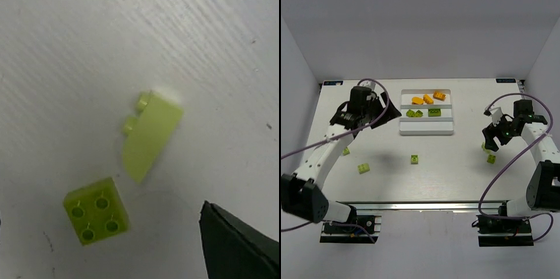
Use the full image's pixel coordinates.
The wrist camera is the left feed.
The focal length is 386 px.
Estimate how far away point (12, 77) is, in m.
0.234
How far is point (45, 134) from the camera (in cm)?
24.3
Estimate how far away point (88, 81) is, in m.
0.233
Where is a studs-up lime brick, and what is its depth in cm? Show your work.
Location: (96, 211)
Edges: (86, 187), (106, 238)
Apparent span = √((106 − 86)² + (238 − 187)²) = 55 px
Real span ≈ 3.4 cm
Distance from the camera = focal length × real span ÷ apparent span = 386 × 3.4 ÷ 55 = 23.9 cm
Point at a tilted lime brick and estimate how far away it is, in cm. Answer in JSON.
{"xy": [151, 133], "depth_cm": 20.8}
